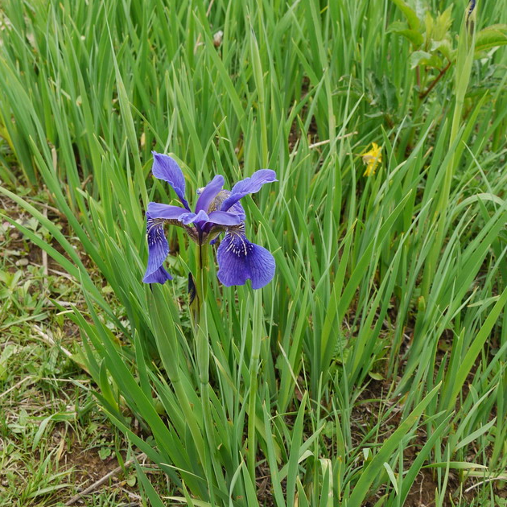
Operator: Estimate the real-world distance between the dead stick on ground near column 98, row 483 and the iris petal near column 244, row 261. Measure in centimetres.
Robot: 26.6 centimeters
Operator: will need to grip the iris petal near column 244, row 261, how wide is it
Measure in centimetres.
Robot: 3.0 centimeters
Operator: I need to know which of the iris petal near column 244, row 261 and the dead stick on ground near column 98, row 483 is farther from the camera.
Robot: The dead stick on ground
